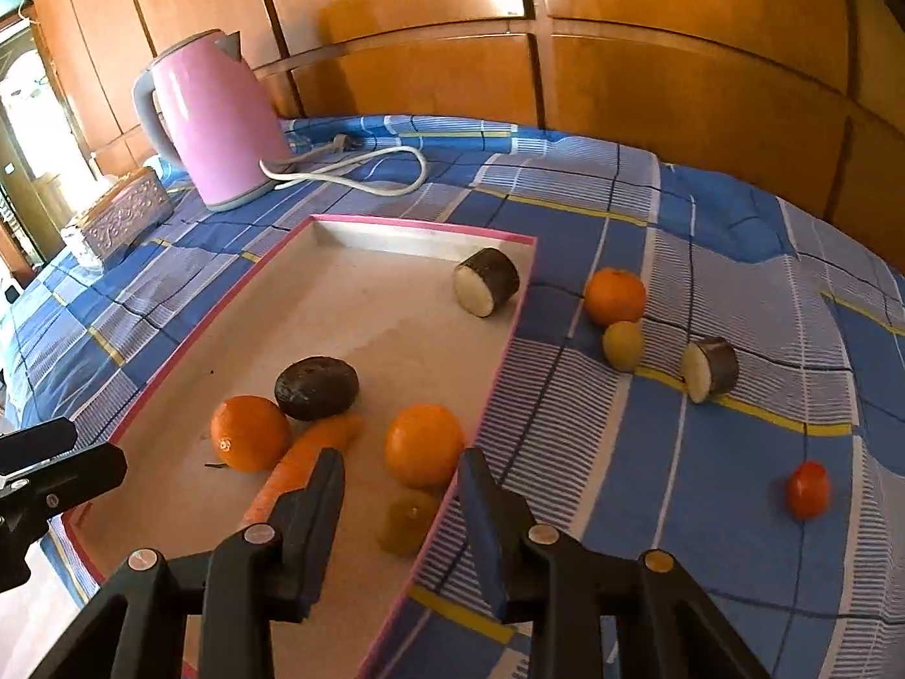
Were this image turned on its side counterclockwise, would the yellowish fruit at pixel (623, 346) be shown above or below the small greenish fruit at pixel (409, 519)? above
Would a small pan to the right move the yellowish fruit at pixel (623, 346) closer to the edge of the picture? no
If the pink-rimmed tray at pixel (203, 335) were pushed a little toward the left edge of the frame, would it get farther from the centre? yes
